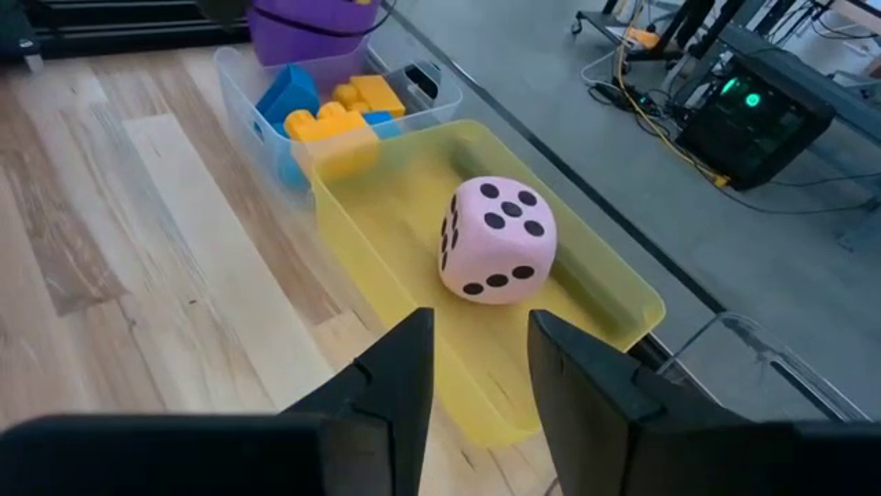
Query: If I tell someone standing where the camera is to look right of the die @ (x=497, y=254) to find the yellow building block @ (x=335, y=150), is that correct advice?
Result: No
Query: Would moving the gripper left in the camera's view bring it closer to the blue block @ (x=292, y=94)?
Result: Yes
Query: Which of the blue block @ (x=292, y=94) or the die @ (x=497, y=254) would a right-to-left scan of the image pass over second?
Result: The blue block
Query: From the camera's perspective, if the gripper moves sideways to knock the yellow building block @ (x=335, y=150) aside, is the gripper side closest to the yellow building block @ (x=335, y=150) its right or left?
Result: Left
